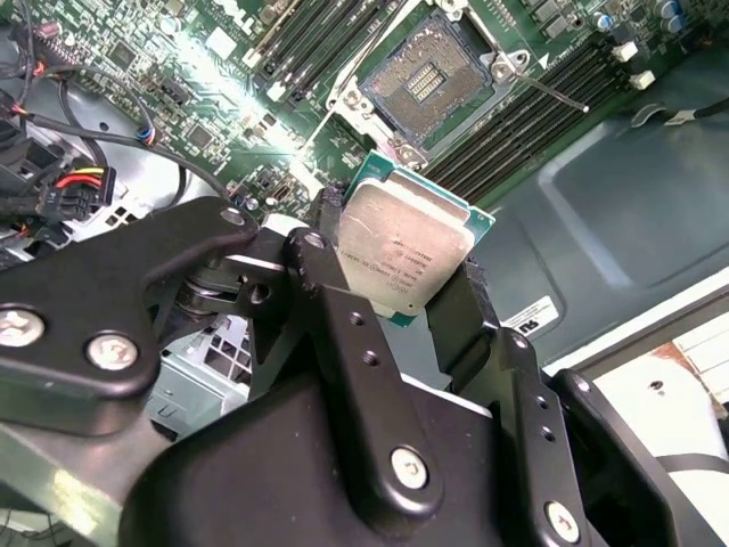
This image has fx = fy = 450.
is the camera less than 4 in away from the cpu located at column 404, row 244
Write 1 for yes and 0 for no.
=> 0
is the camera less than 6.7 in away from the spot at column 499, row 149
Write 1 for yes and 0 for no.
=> 0
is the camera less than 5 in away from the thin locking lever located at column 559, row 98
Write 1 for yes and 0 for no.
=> 0
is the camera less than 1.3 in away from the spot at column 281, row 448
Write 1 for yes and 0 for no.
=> 0
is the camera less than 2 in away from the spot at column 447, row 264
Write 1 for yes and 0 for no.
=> 0
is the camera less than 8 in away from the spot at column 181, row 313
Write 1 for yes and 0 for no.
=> 1
